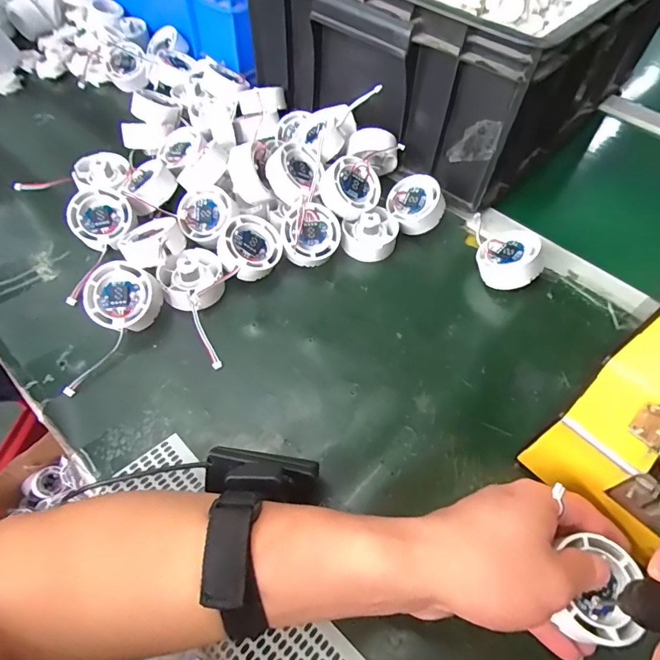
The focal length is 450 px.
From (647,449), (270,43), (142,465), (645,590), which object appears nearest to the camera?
(645,590)

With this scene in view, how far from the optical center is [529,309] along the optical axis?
1.322 ft

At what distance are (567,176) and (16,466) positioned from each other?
103.2 centimetres

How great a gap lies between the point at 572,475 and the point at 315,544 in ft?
0.571

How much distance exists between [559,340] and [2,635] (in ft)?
1.349

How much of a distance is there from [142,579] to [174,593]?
0.64 inches

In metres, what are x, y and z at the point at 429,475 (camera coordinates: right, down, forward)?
(0.069, 0.101, 0.311)

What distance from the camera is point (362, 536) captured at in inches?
8.56

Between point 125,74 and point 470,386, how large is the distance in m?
0.577

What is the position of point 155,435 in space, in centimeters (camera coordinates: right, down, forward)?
(-12.6, 7.6, 32.2)

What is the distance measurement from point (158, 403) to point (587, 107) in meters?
0.635

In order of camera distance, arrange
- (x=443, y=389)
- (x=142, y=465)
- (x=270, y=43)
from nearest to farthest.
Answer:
(x=142, y=465) < (x=443, y=389) < (x=270, y=43)

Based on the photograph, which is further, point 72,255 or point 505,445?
point 72,255

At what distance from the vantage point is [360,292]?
0.417 m

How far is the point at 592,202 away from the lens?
0.646m

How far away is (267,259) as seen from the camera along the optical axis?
1.313 feet

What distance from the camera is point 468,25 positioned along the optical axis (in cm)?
35.3

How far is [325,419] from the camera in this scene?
0.334 metres

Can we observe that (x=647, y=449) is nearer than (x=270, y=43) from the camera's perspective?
Yes

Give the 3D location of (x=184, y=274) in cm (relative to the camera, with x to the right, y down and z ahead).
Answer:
(-12.5, -4.8, 38.2)

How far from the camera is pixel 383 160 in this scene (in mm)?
481

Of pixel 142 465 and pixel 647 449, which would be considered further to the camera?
pixel 142 465

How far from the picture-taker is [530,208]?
67.4 cm
